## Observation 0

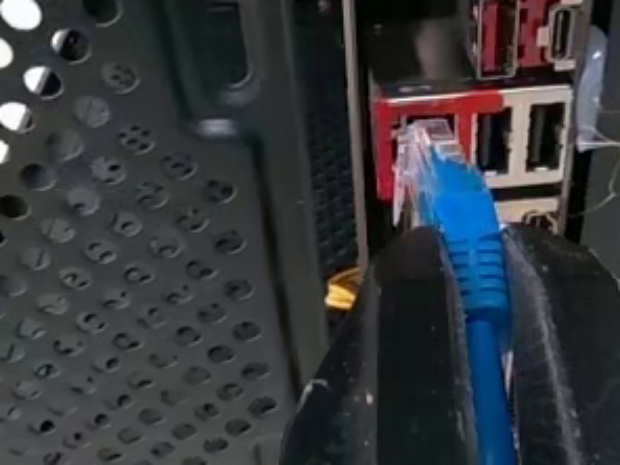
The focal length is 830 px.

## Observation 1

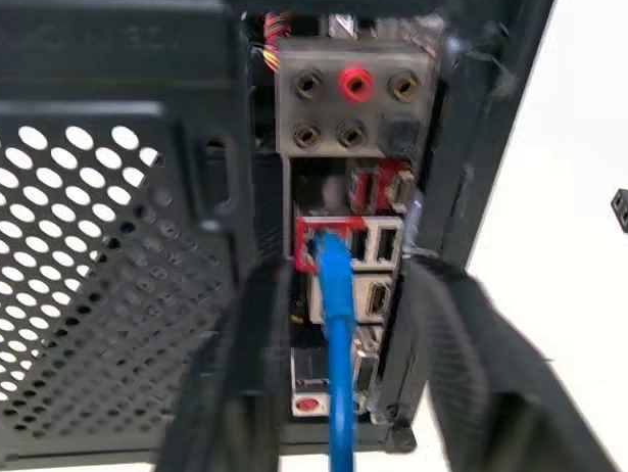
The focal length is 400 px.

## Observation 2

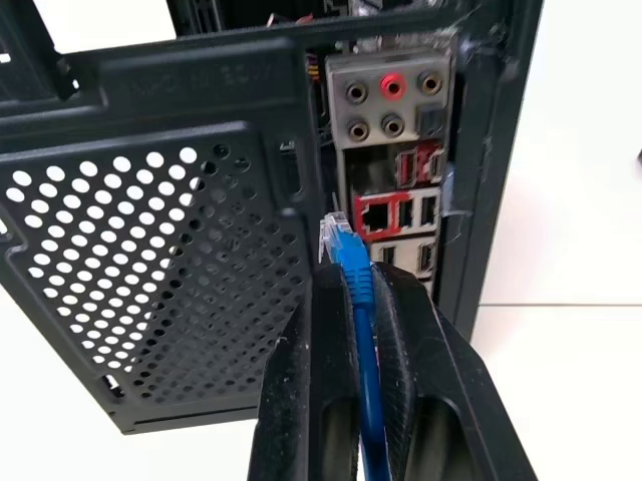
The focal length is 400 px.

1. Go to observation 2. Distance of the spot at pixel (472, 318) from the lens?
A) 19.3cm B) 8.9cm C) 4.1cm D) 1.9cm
A) 19.3cm
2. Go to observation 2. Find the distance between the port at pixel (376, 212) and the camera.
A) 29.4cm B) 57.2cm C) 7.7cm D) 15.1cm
D) 15.1cm
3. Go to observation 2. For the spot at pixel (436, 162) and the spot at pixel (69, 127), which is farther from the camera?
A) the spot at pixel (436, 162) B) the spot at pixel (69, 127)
A) the spot at pixel (436, 162)
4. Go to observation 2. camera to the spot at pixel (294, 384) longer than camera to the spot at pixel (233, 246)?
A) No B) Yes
A) No
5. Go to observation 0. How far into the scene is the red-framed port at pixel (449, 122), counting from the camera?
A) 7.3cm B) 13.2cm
B) 13.2cm
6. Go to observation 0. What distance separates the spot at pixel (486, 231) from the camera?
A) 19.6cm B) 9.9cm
B) 9.9cm
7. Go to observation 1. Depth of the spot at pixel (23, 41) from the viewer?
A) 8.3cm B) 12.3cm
A) 8.3cm
